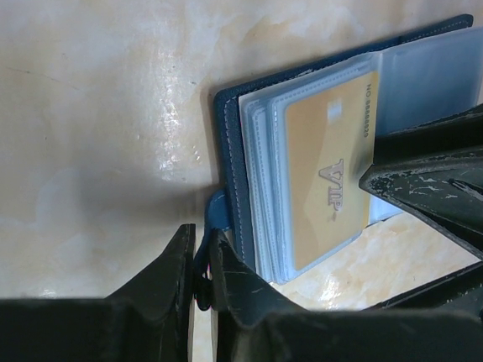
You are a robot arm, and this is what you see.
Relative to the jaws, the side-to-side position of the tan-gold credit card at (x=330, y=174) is 5.9 cm right.
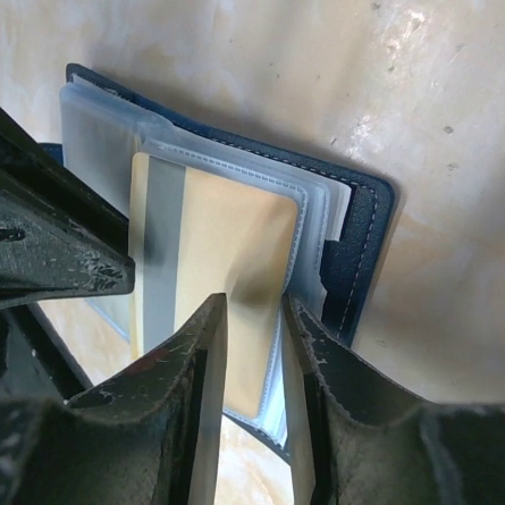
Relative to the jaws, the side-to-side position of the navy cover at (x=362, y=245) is 3.0 cm right.
